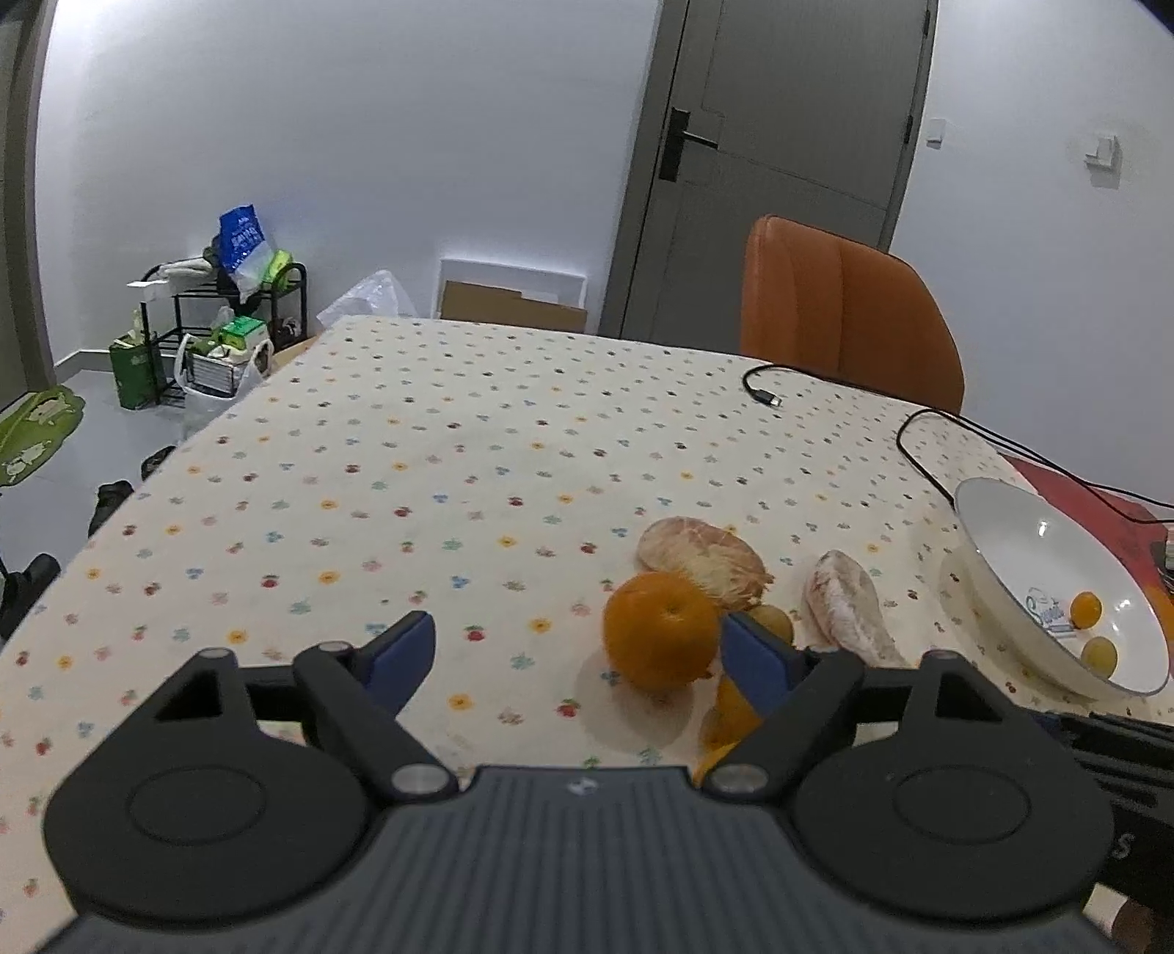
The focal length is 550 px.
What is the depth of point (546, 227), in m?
1.483
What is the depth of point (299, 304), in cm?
154.9
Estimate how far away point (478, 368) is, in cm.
39.5
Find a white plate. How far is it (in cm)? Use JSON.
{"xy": [1029, 558], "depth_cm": 29.3}
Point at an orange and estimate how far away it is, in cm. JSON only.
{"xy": [662, 627], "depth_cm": 17.1}
